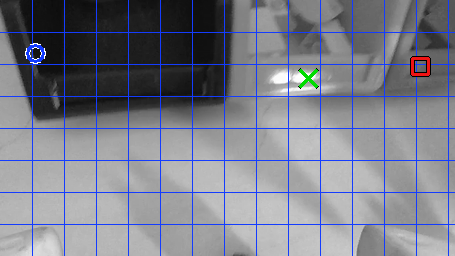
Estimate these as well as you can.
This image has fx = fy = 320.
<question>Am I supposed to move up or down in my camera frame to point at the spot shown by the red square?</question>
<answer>up</answer>
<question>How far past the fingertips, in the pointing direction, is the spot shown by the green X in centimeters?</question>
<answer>roughly 14.1 centimeters</answer>
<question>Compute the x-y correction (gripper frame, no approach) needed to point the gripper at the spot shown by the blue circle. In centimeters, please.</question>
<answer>left: 9.5 centimeters; up: 3.3 centimeters</answer>
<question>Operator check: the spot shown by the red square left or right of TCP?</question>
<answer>right</answer>
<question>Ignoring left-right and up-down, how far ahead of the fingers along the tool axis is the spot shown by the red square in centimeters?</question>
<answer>roughly 15.7 centimeters</answer>
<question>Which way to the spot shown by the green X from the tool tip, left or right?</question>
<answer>right</answer>
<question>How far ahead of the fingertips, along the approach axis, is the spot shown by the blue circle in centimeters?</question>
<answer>roughly 10.2 centimeters</answer>
